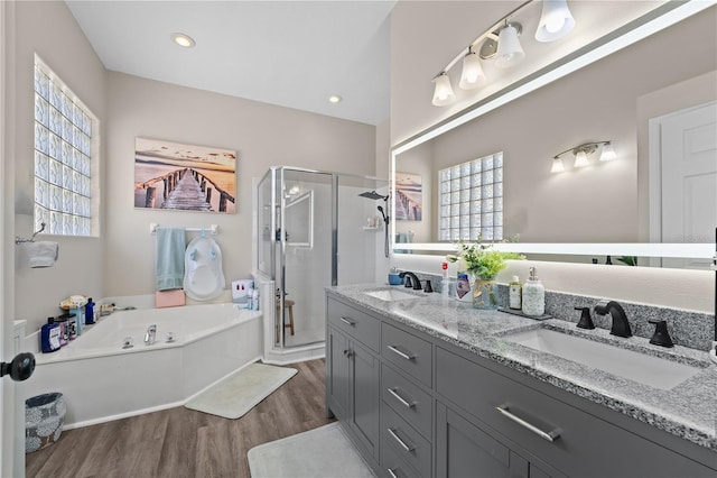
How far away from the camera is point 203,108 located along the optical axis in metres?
3.54

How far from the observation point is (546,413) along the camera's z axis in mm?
724

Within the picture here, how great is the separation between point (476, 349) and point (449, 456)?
1.32 ft

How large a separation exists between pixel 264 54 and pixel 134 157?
5.73 ft

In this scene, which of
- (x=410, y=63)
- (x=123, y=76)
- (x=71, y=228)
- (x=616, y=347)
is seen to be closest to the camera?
(x=616, y=347)

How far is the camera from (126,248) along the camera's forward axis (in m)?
3.21

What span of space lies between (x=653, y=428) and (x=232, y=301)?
3638mm

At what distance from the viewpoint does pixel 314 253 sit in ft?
11.1

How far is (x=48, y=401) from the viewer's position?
1.89m

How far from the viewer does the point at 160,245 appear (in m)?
3.28

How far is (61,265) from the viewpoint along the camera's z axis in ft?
7.76

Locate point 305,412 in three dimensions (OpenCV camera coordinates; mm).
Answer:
(-373, 1214, 2160)

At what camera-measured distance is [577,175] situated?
121 centimetres

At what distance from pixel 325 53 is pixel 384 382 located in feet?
9.05

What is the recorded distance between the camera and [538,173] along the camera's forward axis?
4.45 ft

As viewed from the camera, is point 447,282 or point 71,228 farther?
point 71,228

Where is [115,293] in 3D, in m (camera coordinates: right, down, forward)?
(-2.50, 0.56, 3.17)

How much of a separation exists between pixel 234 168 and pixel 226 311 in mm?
1644

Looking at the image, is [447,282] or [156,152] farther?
[156,152]

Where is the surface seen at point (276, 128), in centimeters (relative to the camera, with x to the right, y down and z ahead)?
(-105, -140, 391)

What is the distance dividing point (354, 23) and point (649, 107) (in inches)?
84.8

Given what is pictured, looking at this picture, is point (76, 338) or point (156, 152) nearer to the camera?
point (76, 338)

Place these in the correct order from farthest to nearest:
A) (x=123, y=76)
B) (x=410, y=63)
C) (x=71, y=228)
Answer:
(x=123, y=76) > (x=71, y=228) > (x=410, y=63)
